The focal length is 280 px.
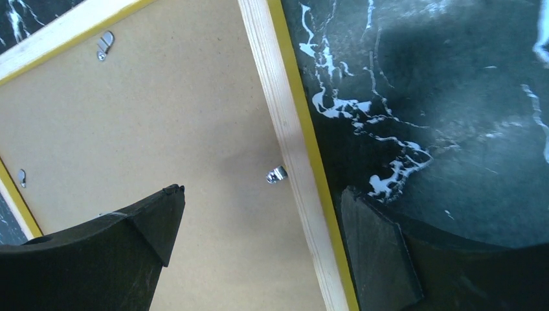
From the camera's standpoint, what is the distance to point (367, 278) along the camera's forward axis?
10.8cm

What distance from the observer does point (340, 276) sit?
0.605ft

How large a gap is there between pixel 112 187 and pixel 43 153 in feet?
0.286

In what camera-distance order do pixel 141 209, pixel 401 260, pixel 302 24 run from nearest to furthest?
pixel 401 260, pixel 141 209, pixel 302 24

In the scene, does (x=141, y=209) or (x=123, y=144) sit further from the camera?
(x=123, y=144)

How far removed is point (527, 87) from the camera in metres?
0.122

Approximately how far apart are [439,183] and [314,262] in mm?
93

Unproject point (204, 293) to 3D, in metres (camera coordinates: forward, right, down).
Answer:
(0.247, -0.063, 0.120)

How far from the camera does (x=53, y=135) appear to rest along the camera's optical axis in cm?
25.3

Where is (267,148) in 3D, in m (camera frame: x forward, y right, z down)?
(0.176, -0.005, -0.006)

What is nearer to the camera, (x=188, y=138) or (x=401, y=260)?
(x=401, y=260)

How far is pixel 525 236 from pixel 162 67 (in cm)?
22.9

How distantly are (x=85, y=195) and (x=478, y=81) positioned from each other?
313 millimetres

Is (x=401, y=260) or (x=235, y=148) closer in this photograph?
(x=401, y=260)

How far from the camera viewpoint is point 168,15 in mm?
169

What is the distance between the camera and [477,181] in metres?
0.142

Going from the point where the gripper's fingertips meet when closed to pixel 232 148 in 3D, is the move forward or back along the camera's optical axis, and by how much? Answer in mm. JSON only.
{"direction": "forward", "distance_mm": 35}

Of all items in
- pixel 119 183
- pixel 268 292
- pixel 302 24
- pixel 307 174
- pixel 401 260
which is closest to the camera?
pixel 401 260

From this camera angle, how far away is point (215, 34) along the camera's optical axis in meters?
0.162

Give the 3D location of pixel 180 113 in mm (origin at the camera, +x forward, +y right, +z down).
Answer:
(189, -64, -31)

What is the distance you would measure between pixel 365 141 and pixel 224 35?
0.100 m

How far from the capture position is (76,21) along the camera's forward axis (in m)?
0.188

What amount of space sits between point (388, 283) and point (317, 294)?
123 millimetres

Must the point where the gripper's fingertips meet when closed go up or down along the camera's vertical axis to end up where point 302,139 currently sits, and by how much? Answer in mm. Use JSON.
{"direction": "up", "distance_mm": 28}

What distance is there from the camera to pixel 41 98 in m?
0.240

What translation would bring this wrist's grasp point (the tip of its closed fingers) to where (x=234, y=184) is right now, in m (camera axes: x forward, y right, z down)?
(0.046, -0.020, 0.001)

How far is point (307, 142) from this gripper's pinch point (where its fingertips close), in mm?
40
